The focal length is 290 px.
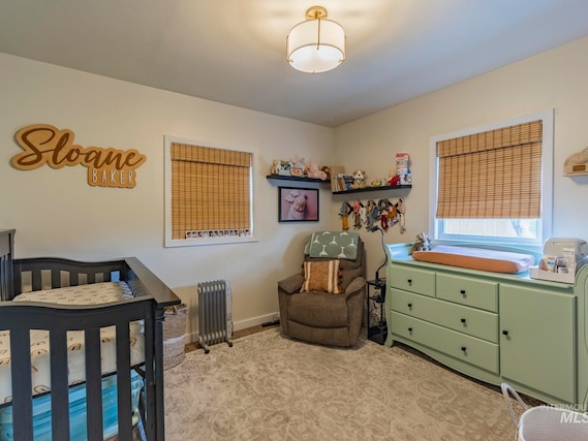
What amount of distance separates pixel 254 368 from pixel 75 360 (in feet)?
4.87

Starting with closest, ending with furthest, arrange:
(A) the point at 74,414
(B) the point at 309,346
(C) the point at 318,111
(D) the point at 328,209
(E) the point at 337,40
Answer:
(A) the point at 74,414 < (E) the point at 337,40 < (B) the point at 309,346 < (C) the point at 318,111 < (D) the point at 328,209

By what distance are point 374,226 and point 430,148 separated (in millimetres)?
1012

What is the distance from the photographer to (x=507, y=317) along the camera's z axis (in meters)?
2.07

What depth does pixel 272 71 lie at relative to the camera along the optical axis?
2.40 meters

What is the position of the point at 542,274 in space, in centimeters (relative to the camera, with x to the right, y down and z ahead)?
(159, 34, 194)

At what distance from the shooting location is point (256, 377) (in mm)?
2271

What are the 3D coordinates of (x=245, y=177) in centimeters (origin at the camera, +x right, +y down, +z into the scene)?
(-56, -50, 332)

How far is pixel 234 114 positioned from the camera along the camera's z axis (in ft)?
10.5

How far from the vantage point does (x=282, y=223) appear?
3581mm

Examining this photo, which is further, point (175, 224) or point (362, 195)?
point (362, 195)

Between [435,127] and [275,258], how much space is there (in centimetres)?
220

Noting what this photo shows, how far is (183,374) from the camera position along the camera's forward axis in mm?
2322

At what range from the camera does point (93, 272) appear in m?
2.26

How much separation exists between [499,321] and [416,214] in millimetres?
1243

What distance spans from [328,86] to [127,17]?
162 centimetres

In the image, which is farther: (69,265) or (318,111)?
(318,111)

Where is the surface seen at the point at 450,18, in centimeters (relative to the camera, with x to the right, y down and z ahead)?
(93, -121, 178)

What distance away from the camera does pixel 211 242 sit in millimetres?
3051

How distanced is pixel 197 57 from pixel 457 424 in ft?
9.83

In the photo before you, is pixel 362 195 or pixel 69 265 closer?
pixel 69 265

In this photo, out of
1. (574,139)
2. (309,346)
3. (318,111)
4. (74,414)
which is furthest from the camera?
(318,111)

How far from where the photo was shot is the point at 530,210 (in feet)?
7.60
